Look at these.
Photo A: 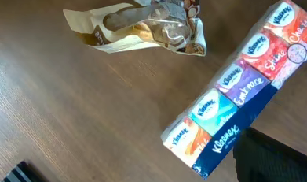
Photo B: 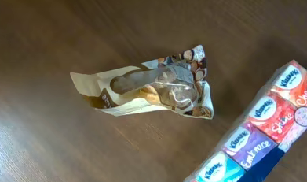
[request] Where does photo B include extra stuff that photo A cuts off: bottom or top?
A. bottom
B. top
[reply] B. top
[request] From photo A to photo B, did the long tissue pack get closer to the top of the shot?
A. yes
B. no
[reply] B. no
